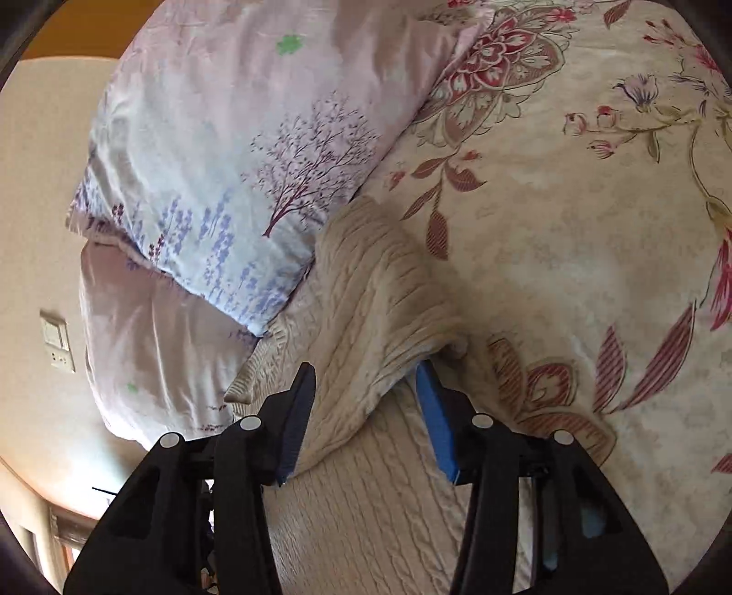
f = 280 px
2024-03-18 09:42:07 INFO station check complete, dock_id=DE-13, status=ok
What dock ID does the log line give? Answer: The log line gives the dock ID as DE-13.
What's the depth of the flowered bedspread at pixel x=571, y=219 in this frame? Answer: 9.8 cm
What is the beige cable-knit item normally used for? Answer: It is normally worn to keep a person warm.
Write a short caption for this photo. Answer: A black two-fingered gripper reaches toward a beige cable-knit garment on a bed with flowered covers.
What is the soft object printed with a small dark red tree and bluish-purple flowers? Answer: a pillow
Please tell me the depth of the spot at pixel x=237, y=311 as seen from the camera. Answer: 31.1 cm
